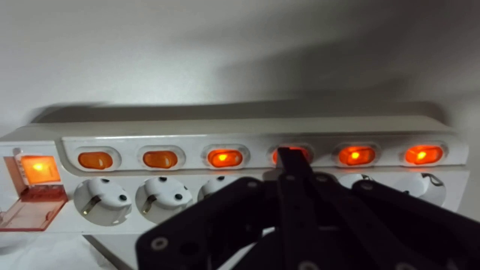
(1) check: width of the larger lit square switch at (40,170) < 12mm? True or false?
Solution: false
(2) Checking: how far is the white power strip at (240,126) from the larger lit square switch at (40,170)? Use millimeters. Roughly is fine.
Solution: About 136mm.
